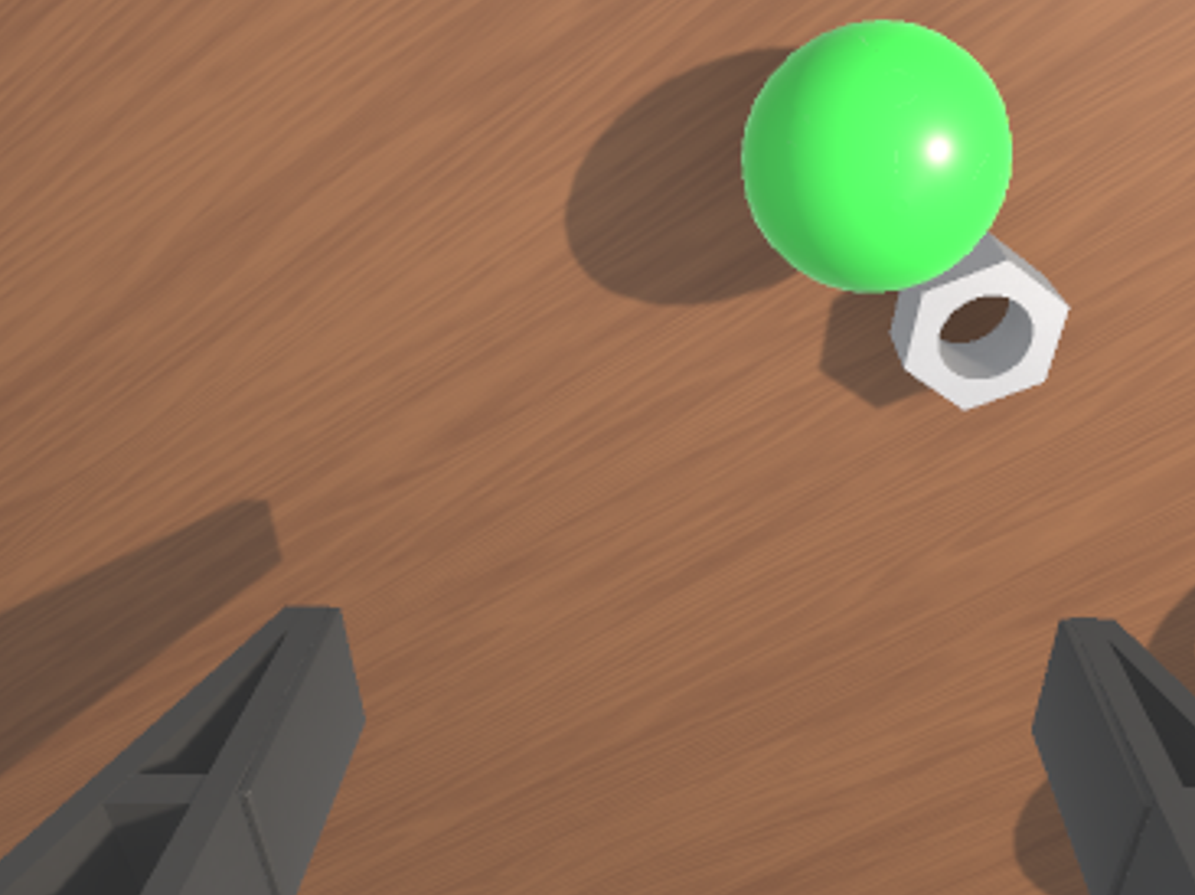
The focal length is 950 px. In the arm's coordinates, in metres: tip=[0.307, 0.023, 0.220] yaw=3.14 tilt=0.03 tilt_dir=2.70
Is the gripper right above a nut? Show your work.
Nut: pixel (1000, 347)
Going straight down, the gripper lands at: (692, 224)
Offset right in the image ≈ 0.071 m
Offset up in the image ≈ -0.026 m
Image right, in the arm's axes = (cos(yaw), sin(yaw)) = (cos(3.14), sin(3.14)) = (-1.000, 0.002)
Image up, in the arm's axes = (-sin(yaw), cos(yaw)) = (-0.002, -1.000)
Move = offset right · image right + offset up · image up = 0.071 · (-1.000, 0.002) + (-0.026) · (-0.002, -1.000) = (-0.071, 0.026) m
New position = tip + move = (0.307, 0.023) + (-0.071, 0.026) = (0.236, 0.049) m
Length of the move = √((-0.071)² + 0.026²) = 0.076 m
Lined up (within 0.02 m)? 0.076 ≥ 0.02, so no
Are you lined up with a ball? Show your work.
Ball: pixel (876, 155)
Going straight down, the gripper lands at: (692, 224)
Offset right in the image ≈ 0.030 m
Offset up in the image ≈ 0.031 m
Image right, in the arm's axes = (cos(yaw), sin(yaw)) = (cos(3.14), sin(3.14)) = (-1.000, 0.002)
Image up, in the arm's axes = (-sin(yaw), cos(yaw)) = (-0.002, -1.000)
Move = offset right · image right + offset up · image up = 0.030 · (-1.000, 0.002) + 0.031 · (-0.002, -1.000) = (-0.030, -0.031) m
New position = tip + move = (0.307, 0.023) + (-0.030, -0.031) = (0.277, -0.008) m
Length of the move = √((-0.030)² + (-0.031)²) = 0.043 m
Lined up (within 0.02 m)? 0.043 ≥ 0.02, so no
